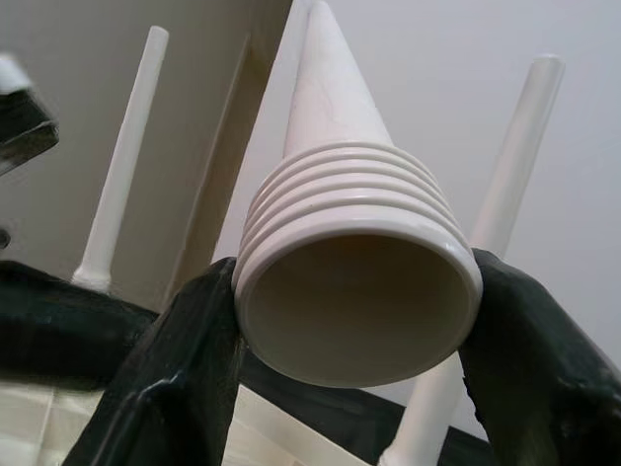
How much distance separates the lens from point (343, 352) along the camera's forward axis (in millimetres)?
89

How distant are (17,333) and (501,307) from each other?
11.6 centimetres

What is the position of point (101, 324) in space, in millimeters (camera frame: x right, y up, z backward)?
(-59, -26, -112)

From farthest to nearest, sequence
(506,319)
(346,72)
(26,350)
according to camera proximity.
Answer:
(346,72), (26,350), (506,319)

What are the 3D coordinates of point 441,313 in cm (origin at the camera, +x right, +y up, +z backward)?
(2.7, -1.6, -8.0)

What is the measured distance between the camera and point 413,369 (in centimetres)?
8.2

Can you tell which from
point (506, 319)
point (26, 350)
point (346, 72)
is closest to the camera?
point (506, 319)

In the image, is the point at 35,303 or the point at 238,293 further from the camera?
the point at 35,303

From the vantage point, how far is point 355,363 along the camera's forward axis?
8.8 centimetres

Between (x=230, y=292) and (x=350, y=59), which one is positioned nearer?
(x=230, y=292)

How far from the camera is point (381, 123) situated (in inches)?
4.60

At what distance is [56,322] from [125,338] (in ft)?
0.060

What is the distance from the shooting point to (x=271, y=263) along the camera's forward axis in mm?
69

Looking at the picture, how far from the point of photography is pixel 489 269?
7.4 cm

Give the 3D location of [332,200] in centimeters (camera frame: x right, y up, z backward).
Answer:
(0.4, 0.5, -6.7)

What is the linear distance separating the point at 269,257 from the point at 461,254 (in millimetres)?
33

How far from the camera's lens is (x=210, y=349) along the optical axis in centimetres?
6.4

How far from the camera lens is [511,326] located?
0.065 meters

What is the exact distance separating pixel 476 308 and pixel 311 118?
0.072 meters

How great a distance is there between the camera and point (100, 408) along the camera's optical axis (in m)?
0.059

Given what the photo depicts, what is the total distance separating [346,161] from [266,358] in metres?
0.043

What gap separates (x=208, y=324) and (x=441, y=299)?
0.046 metres
